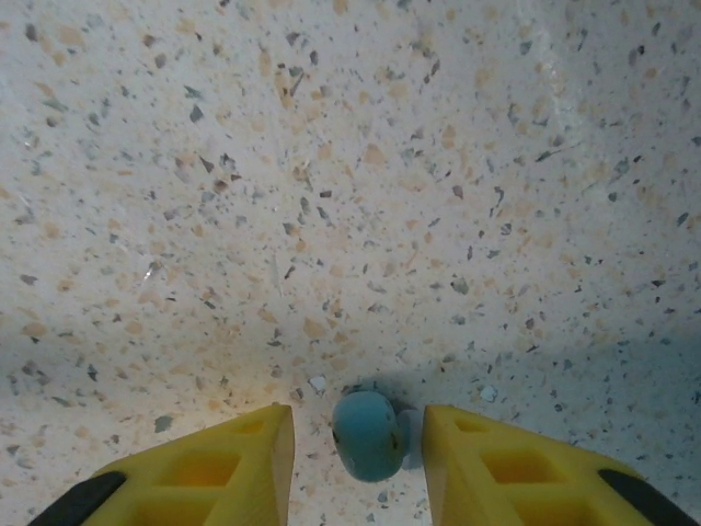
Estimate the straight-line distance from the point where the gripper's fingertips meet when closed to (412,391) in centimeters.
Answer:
1.6

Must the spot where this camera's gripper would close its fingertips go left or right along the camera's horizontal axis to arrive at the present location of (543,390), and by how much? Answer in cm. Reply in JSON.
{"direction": "right", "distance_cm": 4.6}

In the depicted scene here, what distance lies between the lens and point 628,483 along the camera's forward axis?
0.06m

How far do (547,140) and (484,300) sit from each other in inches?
1.40

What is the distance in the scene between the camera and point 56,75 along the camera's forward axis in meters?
0.07

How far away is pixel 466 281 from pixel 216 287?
5.2 centimetres

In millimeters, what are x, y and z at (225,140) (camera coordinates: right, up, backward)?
(-23, 23, -77)

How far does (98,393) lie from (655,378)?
13.4cm

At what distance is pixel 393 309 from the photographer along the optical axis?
0.305ft

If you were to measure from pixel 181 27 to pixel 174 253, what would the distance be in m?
0.04

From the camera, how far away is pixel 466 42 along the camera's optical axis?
0.08 metres

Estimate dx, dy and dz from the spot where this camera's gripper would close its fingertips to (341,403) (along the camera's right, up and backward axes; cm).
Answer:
(-0.4, 0.5, 0.0)

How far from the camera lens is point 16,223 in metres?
0.08

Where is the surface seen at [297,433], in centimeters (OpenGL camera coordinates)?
(-1.0, -3.1, -7.9)

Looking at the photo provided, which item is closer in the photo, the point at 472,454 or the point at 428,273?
the point at 472,454

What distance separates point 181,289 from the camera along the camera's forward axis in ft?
0.28

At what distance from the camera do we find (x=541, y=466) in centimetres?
6.6

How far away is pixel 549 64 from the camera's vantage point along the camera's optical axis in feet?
0.26

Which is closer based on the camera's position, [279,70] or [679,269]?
[279,70]

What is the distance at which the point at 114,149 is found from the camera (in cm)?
7.6

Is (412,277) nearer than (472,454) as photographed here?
No

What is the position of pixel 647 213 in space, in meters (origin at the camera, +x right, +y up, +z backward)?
(0.065, 0.012, -0.093)

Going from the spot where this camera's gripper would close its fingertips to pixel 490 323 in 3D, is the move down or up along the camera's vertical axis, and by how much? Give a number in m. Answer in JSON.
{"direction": "up", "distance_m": 0.022}

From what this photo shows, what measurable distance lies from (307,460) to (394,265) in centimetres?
5.3

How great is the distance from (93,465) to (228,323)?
4.7 centimetres
